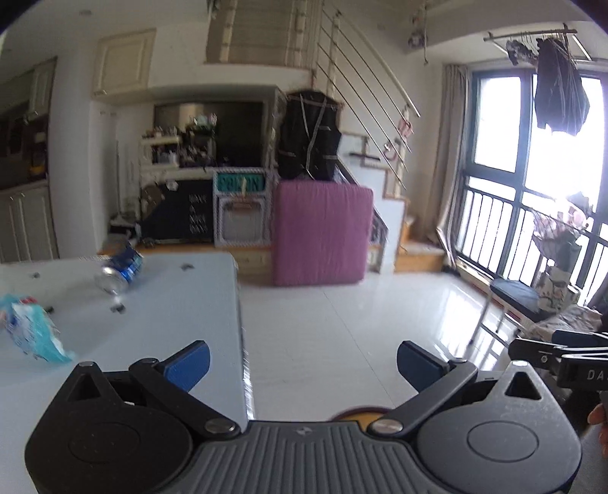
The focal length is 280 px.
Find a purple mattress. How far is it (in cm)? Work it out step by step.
Pixel: (322, 232)
Opposite edges: (321, 284), (324, 182)
Apparent size = sqrt((324 - 321)**2 + (284 - 182)**2) = 102 px
Real size ~ 75.4 cm
Distance = focal length * real size / apparent size = 280 * 75.4 / 102 = 207.0 cm
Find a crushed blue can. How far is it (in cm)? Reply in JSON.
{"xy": [123, 266], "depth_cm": 42.8}
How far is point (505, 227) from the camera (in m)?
2.050
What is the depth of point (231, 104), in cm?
201.4
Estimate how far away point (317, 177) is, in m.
1.962
